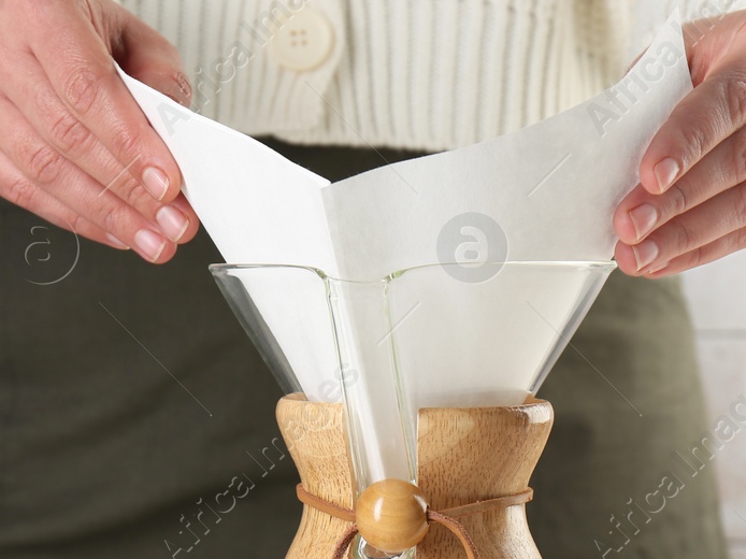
Query: depth from camera for the white paper filter at (430,248)
Answer in centimeters.
Result: 75.4 cm.
Query: Find the real distance, not the image one, between the spot at pixel (495,381) and the white paper filter at (430,248). Answer in centimeters.
Result: 5.2 cm.
Query: How far is the spot at pixel (352,532) located from the spot at pixel (343,219)? Answer in centimeters.
Result: 10.3 cm.
Query: From the camera, how far is the spot at pixel (495,381)? Answer in centimeters.
Result: 77.6 cm.
Query: Report the depth value at the spot at pixel (352,532). Answer in centimeters.
Result: 77.3 cm.
Query: Could you estimate how far the spot at pixel (468,406) is from the camera? Answer in centimeters.
Result: 76.9 cm.
